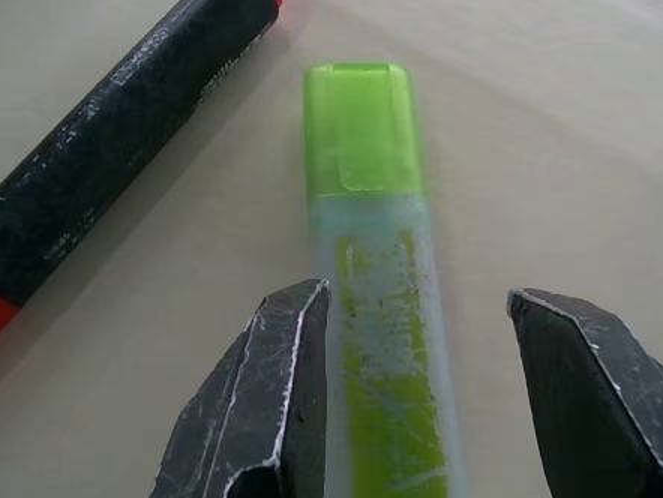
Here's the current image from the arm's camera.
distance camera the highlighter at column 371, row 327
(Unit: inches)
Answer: Approx. 4.5 inches.
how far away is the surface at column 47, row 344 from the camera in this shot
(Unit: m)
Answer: Approx. 0.118 meters.
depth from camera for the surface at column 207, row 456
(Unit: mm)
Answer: Approx. 62 millimeters.
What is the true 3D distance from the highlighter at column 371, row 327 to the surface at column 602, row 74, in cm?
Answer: Approx. 8.8 centimeters.
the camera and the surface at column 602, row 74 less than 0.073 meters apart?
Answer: No.
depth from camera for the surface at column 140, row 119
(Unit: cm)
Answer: Approx. 12.7 centimeters.
